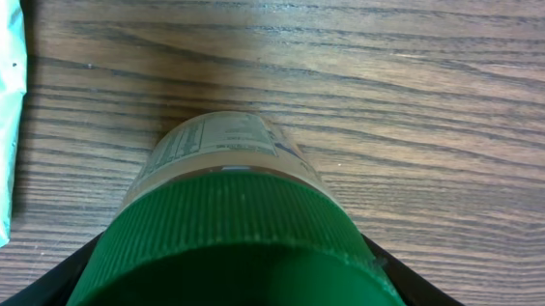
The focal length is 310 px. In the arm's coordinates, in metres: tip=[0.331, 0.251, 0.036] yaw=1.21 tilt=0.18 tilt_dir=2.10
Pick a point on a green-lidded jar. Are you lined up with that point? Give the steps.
Green-lidded jar: pixel (232, 236)
Spot straight below the gripper: (230, 187)
Offset right in the image: about -0.005 m
Offset up in the image: about 0.028 m, ignoring height (the point only appears below the landing spot because of the viewpoint)
Image right, in the arm's axes = (cos(yaw), sin(yaw)) = (cos(1.21), sin(1.21)) = (0.353, 0.936)
Image up, in the arm's axes = (-sin(yaw), cos(yaw)) = (-0.936, 0.353)
Move = offset right * image right + offset up * image up = -0.005 * (0.353, 0.936) + 0.028 * (-0.936, 0.353) = (-0.028, 0.005) m
Goal = tip + move = (0.331, 0.251) + (-0.028, 0.005) = (0.303, 0.256) m
Distance to move = sqrt((-0.028)^2 + 0.005^2) = 0.028 m
Lined up (within 0.02 m)? 0.028 >= 0.02, so no
